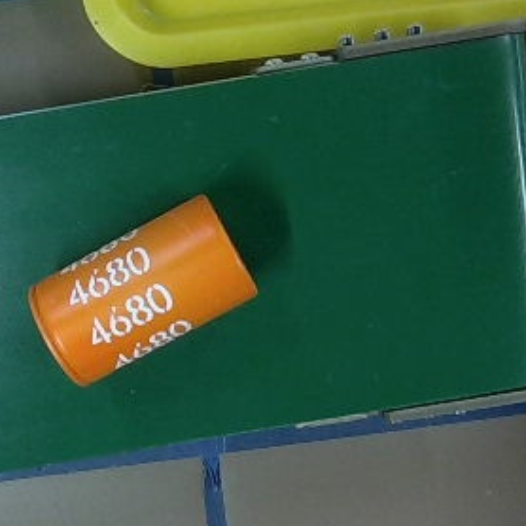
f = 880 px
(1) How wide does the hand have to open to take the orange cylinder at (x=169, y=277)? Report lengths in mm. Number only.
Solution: 45
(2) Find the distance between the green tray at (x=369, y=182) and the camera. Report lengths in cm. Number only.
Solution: 36.9
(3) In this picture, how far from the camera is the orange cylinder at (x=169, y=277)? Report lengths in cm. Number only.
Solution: 33.9
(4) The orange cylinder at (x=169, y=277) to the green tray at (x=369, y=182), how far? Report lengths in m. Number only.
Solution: 0.097
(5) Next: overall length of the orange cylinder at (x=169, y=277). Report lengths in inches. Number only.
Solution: 3.2
